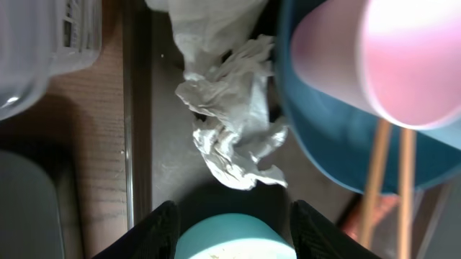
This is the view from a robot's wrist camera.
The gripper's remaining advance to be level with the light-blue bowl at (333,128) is 105 millimetres.
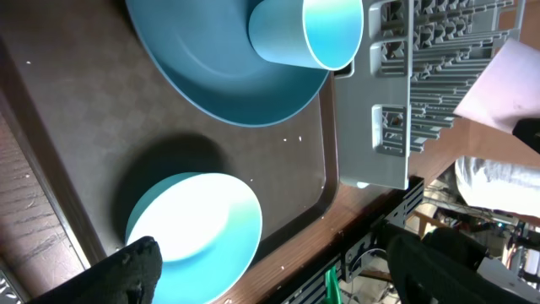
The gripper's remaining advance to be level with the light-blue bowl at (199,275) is 111 millimetres.
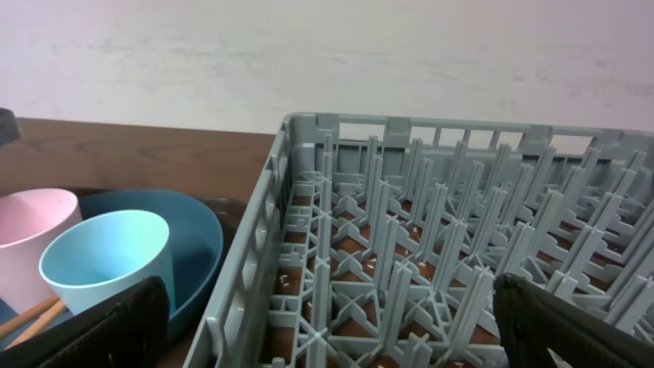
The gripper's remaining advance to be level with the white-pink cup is 168 millimetres.
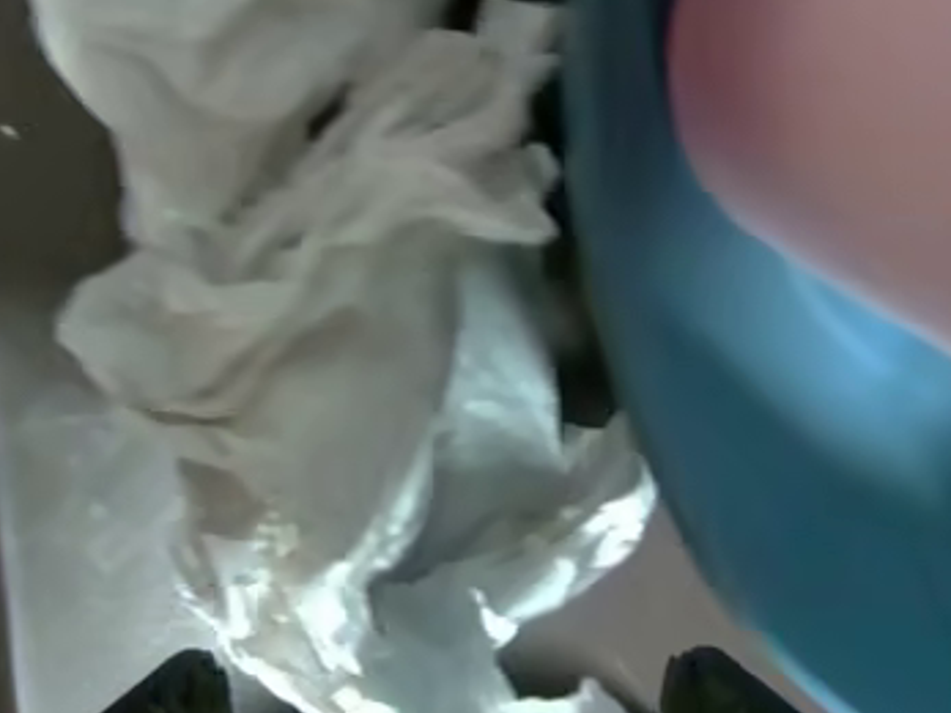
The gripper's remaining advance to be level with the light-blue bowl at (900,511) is 53 millimetres.
